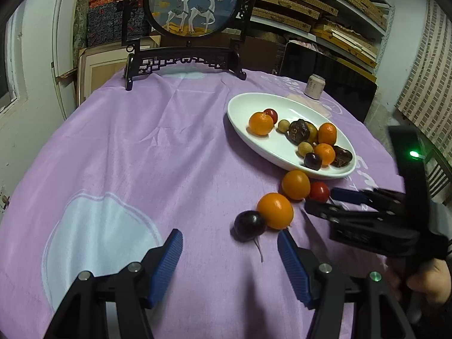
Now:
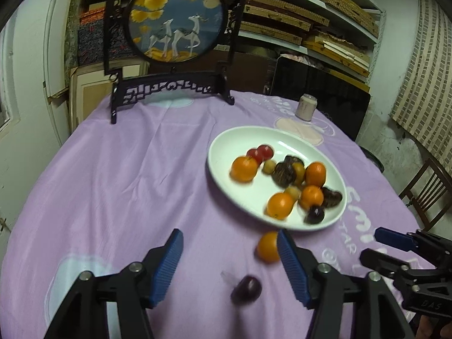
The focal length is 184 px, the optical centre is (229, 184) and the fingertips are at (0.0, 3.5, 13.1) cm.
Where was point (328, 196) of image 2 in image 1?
[339, 153]
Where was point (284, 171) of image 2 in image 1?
[298, 129]
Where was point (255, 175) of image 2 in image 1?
[270, 131]
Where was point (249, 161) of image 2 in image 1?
[266, 116]
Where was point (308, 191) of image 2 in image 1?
[321, 147]
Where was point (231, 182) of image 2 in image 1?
[248, 134]
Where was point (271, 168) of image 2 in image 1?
[285, 127]
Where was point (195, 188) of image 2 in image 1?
[215, 134]
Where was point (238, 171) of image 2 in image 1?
[256, 124]
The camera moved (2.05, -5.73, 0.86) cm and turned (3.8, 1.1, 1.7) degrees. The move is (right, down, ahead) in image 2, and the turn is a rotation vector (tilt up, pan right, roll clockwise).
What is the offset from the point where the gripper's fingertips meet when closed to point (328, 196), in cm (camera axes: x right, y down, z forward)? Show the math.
Match in image 1: (339, 153)
Lens distortion: too large to triangulate
Estimated depth ≈ 26.2 cm
Right of the camera ≈ 15.8 cm
Down from the camera ≈ 1.9 cm
Offset = (right, down, depth) - fingertips = (15.8, 1.9, 26.2) - (0.0, 3.5, 13.1) = (15.8, -1.6, 13.1) cm
Between the fingers? no
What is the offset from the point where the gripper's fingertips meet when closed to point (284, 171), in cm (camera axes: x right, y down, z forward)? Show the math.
Match in image 1: (298, 129)
Lens distortion: too large to triangulate
Estimated depth ≈ 28.5 cm
Right of the camera ≈ 8.8 cm
Down from the camera ≈ -2.1 cm
Offset = (right, down, depth) - fingertips = (8.8, -2.1, 28.5) - (0.0, 3.5, 13.1) = (8.8, -5.6, 15.4) cm
Between the fingers? no
